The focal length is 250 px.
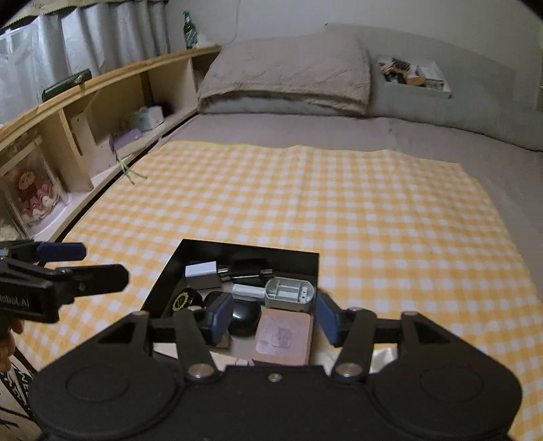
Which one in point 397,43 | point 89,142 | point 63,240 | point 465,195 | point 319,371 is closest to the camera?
point 319,371

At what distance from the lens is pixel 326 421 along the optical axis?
0.038m

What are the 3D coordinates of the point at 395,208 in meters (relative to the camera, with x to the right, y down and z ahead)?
(0.245, -0.055, 0.483)

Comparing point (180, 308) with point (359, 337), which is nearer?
point (359, 337)

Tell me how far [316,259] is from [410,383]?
293 mm

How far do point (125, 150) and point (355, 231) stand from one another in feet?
2.343

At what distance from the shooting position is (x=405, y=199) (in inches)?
19.85

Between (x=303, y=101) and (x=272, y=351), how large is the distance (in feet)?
3.090

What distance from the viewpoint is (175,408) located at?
3.9 cm

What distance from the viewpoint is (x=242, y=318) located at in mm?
303

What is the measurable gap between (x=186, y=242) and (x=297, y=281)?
0.173 m

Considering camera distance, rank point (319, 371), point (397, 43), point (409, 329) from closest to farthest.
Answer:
point (319, 371), point (409, 329), point (397, 43)

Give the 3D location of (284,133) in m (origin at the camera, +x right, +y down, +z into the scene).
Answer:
(0.025, -0.349, 0.816)

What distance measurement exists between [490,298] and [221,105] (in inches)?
44.05

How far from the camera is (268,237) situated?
17.99 inches

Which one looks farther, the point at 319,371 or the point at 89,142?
the point at 89,142

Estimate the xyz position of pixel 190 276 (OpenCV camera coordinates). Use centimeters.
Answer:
(-12.5, 5.9, 34.6)

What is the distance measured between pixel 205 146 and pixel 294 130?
310 mm

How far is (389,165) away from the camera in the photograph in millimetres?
602

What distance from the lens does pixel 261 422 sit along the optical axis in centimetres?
3.8

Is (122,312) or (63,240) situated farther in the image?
(63,240)

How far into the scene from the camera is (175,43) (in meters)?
1.071

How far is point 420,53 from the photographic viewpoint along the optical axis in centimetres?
88.0
